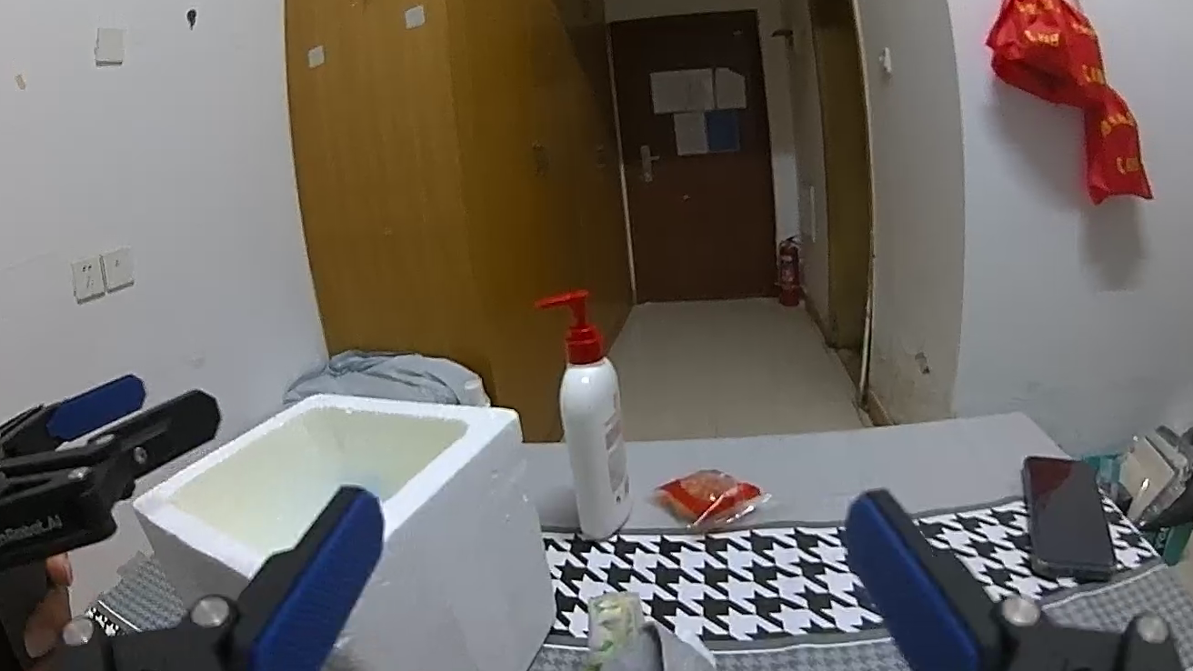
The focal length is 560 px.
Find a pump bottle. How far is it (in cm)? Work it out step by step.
Position in the image: (595, 432)
Opposite edges: (561, 419), (621, 409)
Apparent size = √((621 − 561)² + (419 − 409)²) = 61 px
Actual size ≈ 4.8 cm
Depth = focal length × actual size / apparent size = 560 × 4.8 / 61 = 44.1 cm
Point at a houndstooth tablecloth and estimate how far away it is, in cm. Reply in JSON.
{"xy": [795, 577], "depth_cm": 36.2}
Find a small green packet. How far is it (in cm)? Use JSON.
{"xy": [613, 632], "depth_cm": 27.0}
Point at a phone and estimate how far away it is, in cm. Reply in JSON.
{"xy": [1067, 518], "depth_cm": 32.2}
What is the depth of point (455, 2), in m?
1.335
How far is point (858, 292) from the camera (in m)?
2.669
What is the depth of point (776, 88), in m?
3.478
